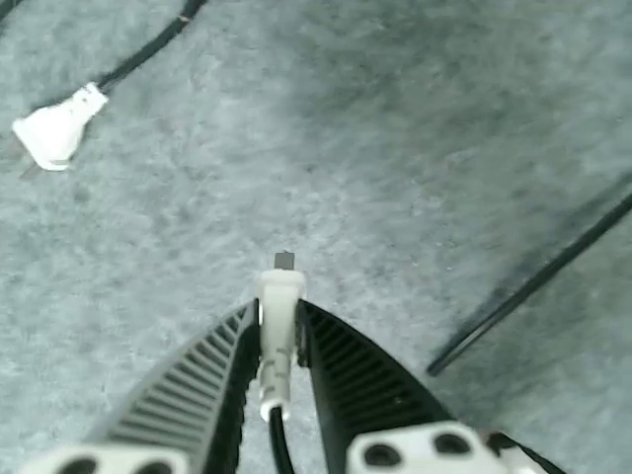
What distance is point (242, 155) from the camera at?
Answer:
~19.4 centimetres.
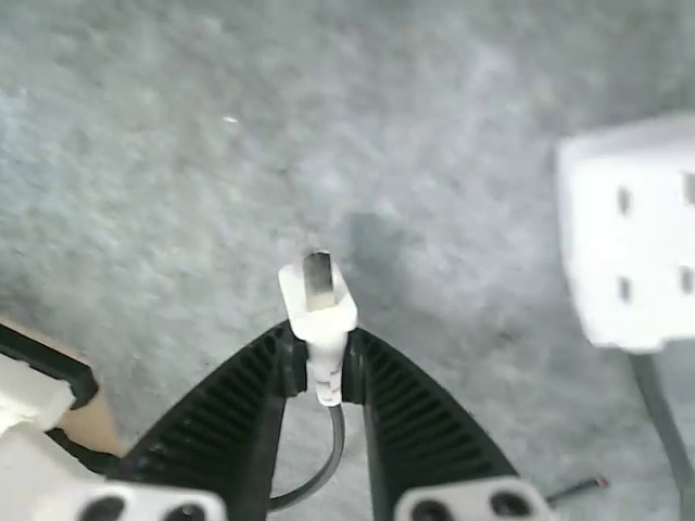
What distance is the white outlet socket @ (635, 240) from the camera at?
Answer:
~10.4 centimetres.
